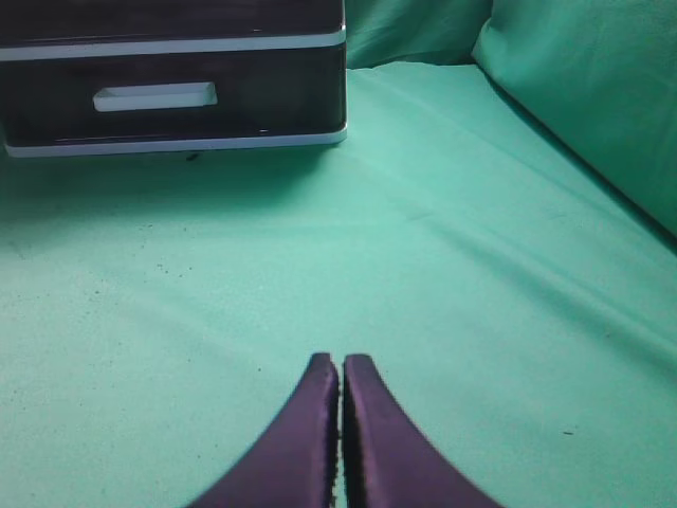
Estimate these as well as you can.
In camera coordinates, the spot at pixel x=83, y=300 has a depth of 35 centimetres.
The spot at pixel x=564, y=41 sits 49 centimetres from the camera.
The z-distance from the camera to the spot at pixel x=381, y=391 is 10 centimetres.
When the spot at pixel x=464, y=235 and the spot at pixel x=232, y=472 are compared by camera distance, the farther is the spot at pixel x=464, y=235.
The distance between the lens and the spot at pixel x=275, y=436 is 8 centimetres.
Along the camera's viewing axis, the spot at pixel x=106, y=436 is 27 centimetres out.
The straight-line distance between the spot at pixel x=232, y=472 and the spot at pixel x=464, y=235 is 34 centimetres.
